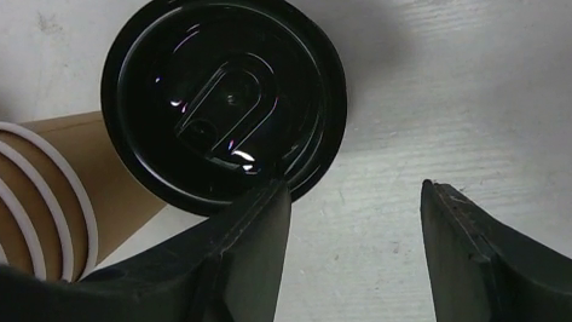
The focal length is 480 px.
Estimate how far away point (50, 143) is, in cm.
20.7
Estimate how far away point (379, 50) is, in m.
0.243
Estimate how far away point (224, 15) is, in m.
0.177
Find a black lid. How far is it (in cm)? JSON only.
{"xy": [223, 85], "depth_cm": 19.5}
